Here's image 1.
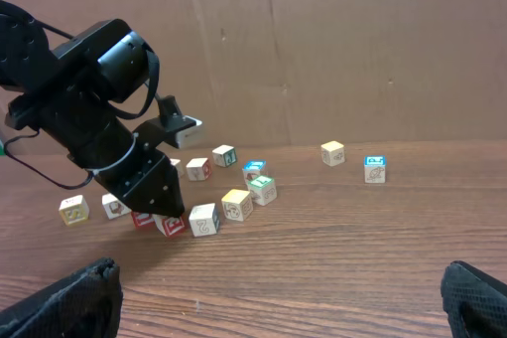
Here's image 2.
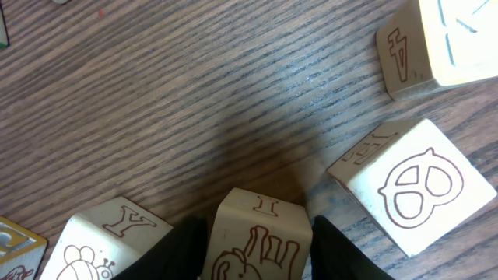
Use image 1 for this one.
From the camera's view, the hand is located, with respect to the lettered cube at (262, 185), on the right.
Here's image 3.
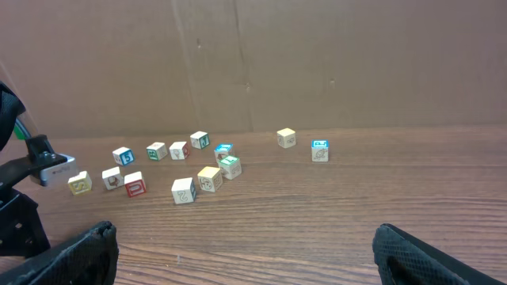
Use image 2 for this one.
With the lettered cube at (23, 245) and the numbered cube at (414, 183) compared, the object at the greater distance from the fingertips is the lettered cube.
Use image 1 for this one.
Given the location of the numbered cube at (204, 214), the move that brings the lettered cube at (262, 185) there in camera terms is 70mm left, 33mm down and 49mm back.
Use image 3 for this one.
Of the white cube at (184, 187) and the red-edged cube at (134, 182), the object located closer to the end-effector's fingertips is the white cube.
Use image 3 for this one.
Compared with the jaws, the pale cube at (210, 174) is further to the left in the image.
